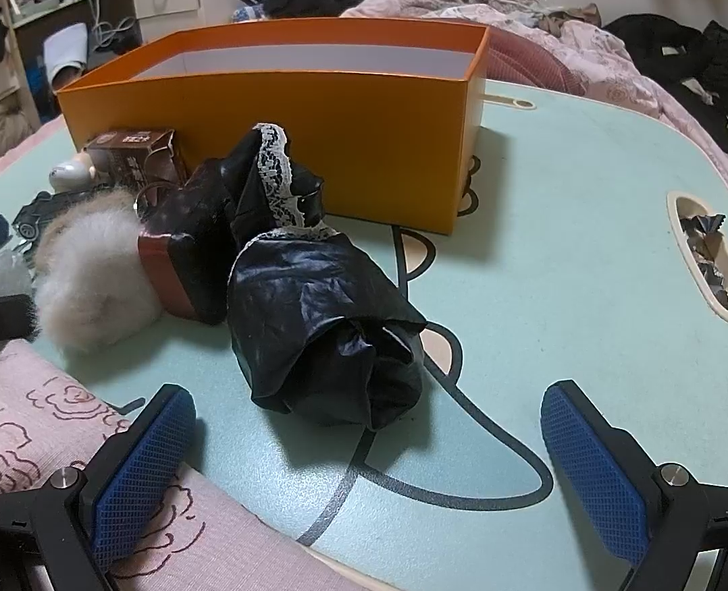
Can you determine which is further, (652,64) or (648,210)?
(652,64)

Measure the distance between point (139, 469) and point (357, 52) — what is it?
0.243m

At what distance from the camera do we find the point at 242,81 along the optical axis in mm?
142

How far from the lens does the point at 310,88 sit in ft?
0.451

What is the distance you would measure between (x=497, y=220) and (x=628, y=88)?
1.740 ft

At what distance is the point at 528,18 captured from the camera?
2.910 ft

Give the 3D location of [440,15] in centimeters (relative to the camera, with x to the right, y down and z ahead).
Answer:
(11.8, -42.0, 51.1)

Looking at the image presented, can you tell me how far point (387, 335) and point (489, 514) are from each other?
59mm

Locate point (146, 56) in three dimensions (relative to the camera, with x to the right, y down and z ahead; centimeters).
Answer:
(-15.4, -16.5, 22.5)

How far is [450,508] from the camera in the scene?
101mm

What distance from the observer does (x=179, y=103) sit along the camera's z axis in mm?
156

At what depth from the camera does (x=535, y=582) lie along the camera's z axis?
8.3cm

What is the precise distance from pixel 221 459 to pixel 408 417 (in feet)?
0.191

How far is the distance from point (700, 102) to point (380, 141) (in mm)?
1105

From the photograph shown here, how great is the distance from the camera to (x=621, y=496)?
0.214 feet

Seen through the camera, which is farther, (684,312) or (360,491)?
(684,312)

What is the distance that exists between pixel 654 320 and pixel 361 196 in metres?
0.135

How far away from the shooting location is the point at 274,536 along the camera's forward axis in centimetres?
9.3

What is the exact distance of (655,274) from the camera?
15.2cm

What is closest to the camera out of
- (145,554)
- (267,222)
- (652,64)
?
(145,554)

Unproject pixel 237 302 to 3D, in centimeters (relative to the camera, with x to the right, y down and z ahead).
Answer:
(-3.5, 0.2, 10.9)

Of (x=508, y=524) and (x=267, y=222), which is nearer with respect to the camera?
(x=508, y=524)

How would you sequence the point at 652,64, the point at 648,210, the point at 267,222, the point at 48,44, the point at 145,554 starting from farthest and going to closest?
1. the point at 48,44
2. the point at 652,64
3. the point at 648,210
4. the point at 267,222
5. the point at 145,554
